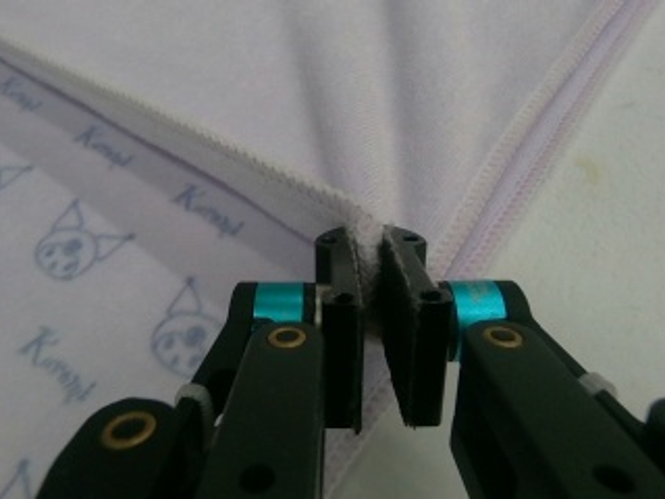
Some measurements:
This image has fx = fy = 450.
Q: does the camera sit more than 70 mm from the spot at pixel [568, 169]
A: yes
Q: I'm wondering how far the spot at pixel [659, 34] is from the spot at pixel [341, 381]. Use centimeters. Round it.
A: about 18 cm
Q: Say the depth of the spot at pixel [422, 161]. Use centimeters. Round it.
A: about 14 cm
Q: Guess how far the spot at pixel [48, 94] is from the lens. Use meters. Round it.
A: about 0.18 m
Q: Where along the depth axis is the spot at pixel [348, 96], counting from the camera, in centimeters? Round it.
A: about 16 cm
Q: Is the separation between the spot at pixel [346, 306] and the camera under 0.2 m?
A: yes
